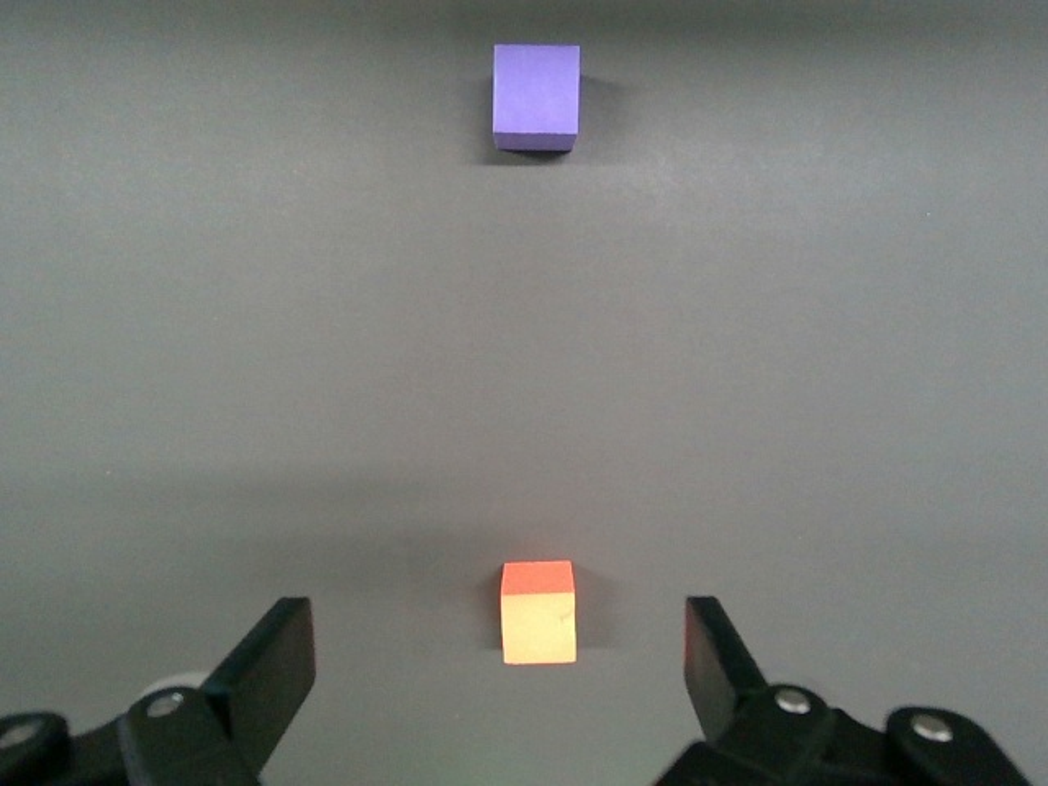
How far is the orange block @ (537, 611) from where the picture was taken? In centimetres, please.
51.9
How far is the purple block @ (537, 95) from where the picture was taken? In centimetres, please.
45.0
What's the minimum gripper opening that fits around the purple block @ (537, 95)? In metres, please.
0.062
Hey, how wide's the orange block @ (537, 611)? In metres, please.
0.062
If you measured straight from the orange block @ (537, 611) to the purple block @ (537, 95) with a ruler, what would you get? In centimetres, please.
39.7
